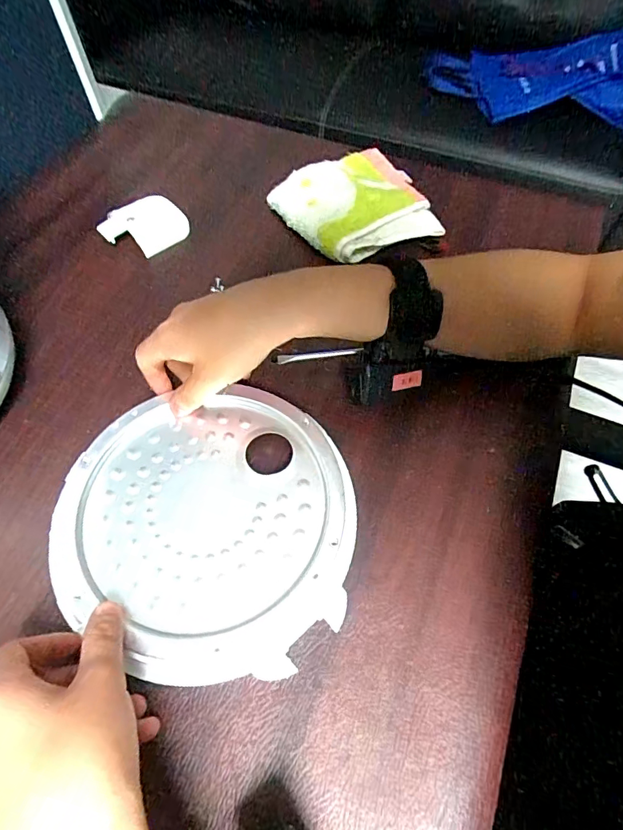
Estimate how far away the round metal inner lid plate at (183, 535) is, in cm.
30.8
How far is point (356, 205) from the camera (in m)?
0.454
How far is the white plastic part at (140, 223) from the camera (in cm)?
46.3
